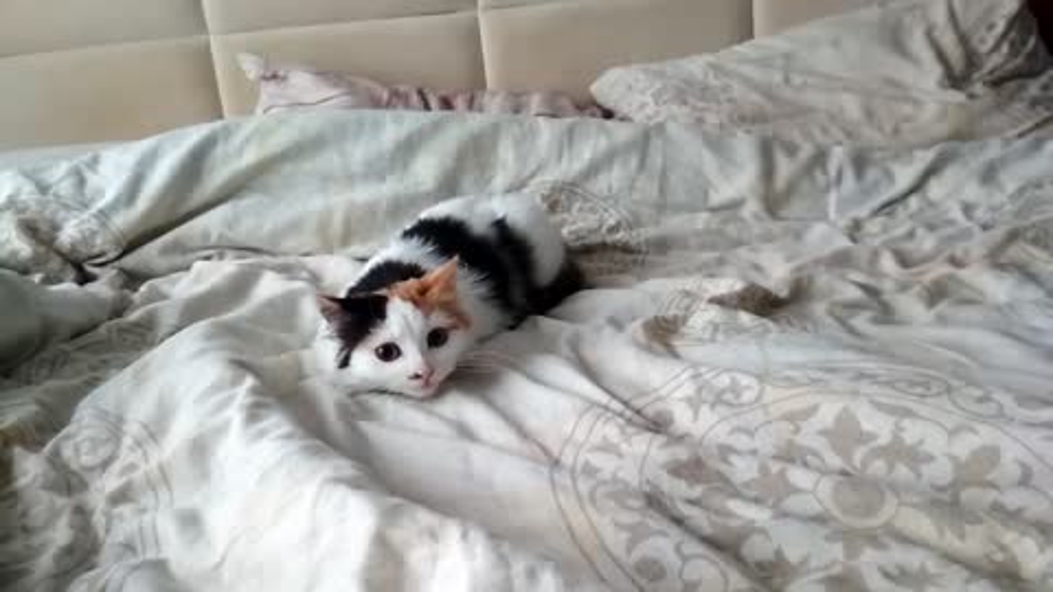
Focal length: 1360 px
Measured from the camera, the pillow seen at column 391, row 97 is 1.88 meters away.
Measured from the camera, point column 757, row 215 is 1.69 meters away.
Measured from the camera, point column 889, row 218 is 1.67 meters away.
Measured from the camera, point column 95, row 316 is 1.50 meters away.
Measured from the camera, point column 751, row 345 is 1.34 meters away.
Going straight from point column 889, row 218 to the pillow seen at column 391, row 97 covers 0.69 meters.
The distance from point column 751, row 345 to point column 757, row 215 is 0.39 meters.
